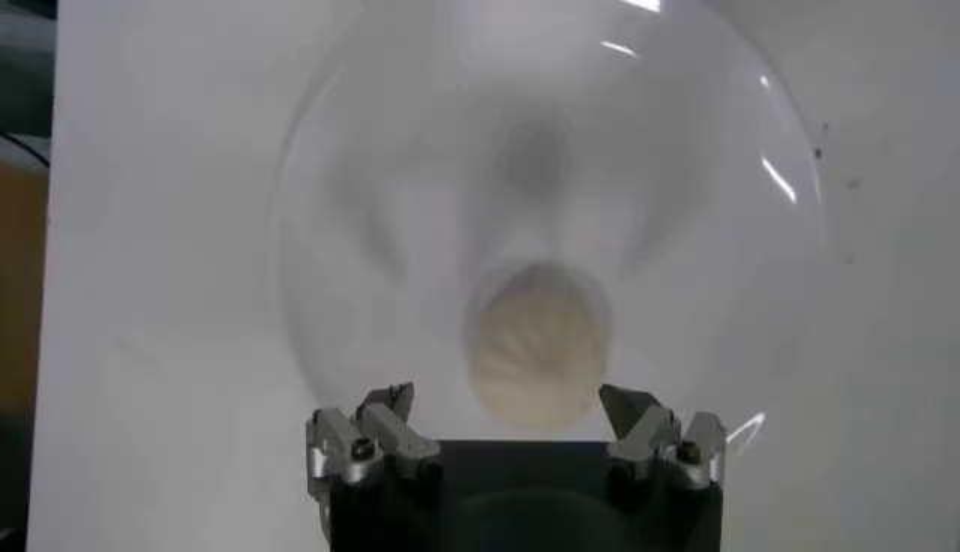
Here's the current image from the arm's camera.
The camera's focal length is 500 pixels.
How wide must the gripper open to fit around the baozi?
a) 45mm
b) 91mm
Answer:
b
Tell me the distance from the camera to the baozi.
a) 297mm
b) 557mm
Answer:
a
